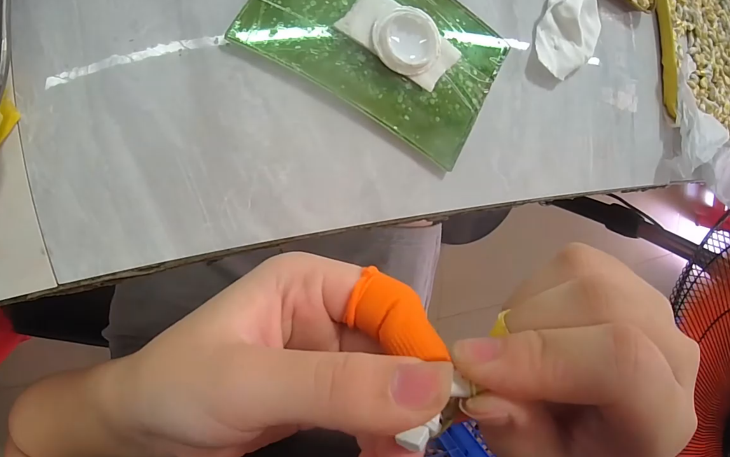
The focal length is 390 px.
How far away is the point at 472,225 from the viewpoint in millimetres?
1107

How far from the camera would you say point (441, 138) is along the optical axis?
0.526 ft

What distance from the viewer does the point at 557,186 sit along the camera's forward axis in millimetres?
198

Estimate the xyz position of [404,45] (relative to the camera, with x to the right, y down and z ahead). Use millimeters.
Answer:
(17, -71, 141)

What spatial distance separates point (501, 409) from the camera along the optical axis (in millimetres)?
79

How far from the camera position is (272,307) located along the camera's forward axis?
11.6 centimetres

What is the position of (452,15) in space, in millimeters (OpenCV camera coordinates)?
(39, -91, 146)

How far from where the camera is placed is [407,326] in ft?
0.359

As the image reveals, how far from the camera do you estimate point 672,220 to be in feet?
5.452

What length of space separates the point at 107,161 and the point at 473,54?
0.504 feet

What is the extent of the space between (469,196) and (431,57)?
6.6 cm

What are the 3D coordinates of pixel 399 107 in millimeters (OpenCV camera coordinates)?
(14, -48, 151)

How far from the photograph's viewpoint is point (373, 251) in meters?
0.331

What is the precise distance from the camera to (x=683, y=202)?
1712mm
